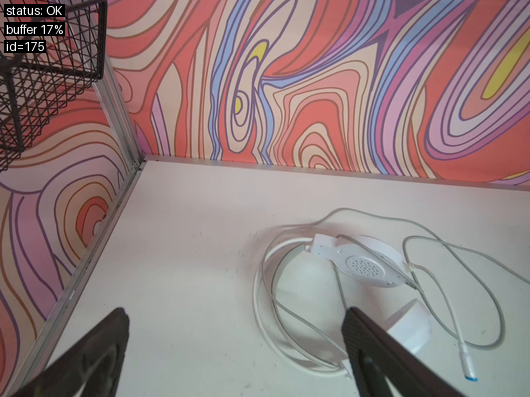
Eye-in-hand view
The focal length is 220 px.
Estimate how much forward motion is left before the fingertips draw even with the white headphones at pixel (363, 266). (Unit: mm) 193 millimeters.
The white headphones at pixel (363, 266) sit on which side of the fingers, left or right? Right.
